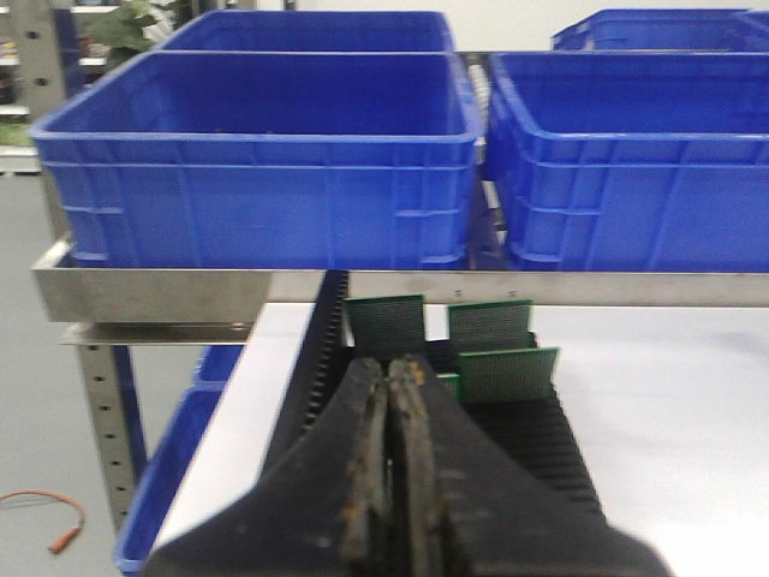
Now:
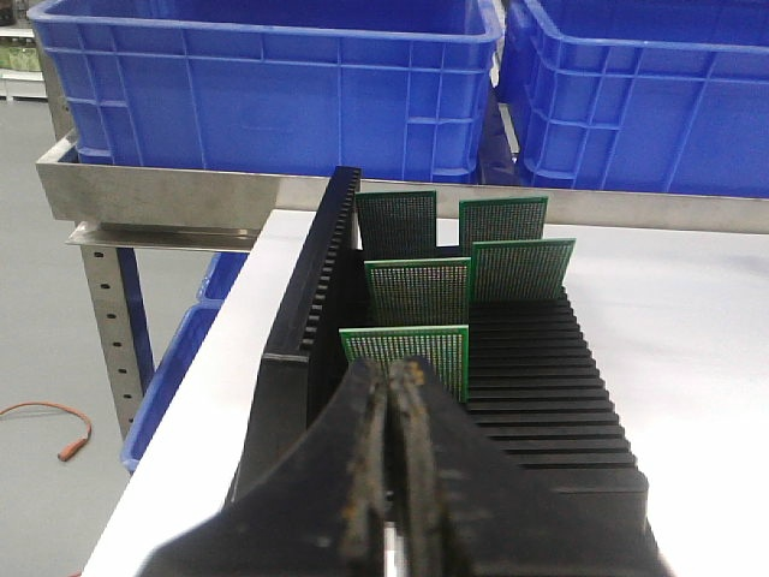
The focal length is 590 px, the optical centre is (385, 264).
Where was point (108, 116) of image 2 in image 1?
[104, 222]
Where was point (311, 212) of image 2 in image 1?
[304, 304]
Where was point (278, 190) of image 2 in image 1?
[271, 284]
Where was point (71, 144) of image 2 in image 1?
[67, 248]
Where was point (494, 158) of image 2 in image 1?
[482, 241]
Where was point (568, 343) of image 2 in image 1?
[558, 448]
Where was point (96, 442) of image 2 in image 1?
[88, 533]
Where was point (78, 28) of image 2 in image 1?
[76, 143]
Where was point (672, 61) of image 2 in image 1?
[645, 151]
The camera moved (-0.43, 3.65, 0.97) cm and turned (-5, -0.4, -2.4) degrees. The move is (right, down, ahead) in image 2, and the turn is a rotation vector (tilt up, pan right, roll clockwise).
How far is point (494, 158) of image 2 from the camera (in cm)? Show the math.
Match in image 1: (482, 241)
Lens distortion: small
With the camera's turn undone = (482, 241) rotated by (5, 0.4, 2.4) degrees = (489, 193)
Parallax in y = 193 - 158 = 35 px
Pixels from centre = 193 - 264 = -71 px
Depth = (focal length × move down - pixels from centre × move ahead) / parallax = (590 × 3.65 - (-71) × 0.97) / 35 = (2153.5 - (-68.87)) / 35 = 2222.37 / 35 = 63.5 cm
